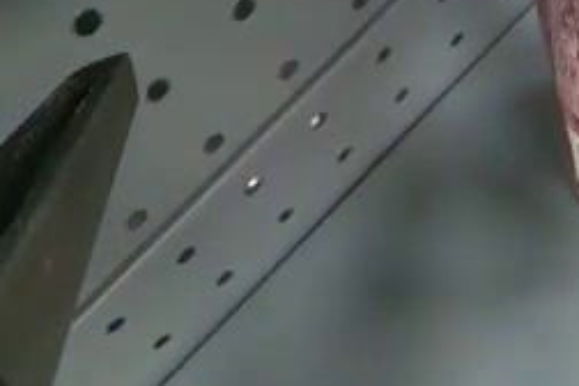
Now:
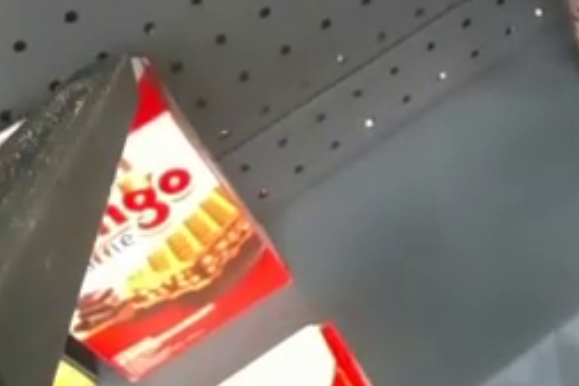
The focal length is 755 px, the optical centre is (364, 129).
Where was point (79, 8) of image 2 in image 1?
out of view
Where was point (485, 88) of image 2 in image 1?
[381, 213]
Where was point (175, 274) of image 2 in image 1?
out of view
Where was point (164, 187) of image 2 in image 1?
out of view
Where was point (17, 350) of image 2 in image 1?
on the gripper
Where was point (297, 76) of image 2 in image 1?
out of view
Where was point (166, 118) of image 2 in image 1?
out of view
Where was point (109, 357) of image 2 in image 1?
out of view
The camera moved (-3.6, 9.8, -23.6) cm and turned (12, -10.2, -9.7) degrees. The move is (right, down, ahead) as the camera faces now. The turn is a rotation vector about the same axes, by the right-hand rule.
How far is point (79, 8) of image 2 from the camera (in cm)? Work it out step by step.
Match in image 1: out of view, so can't triangulate
Estimated depth ≈ 31.8 cm
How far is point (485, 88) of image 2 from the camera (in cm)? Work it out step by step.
Match in image 1: (381, 213)
Lens distortion: small
Corrected for the turn = (381, 213) rotated by (-12, 10.2, 9.7) degrees = (492, 396)
Disparity in y = 396 − 88 = 308 px
Pixels from centre = 396 − 129 = 267 px
Depth = (focal length × move down − pixels from centre × move ahead) ÷ disparity = (755 × 9.8 − 267 × (-23.6)) ÷ 308 = (7399 − (-6301.2)) ÷ 308 = 13700.2 ÷ 308 = 44.5 cm
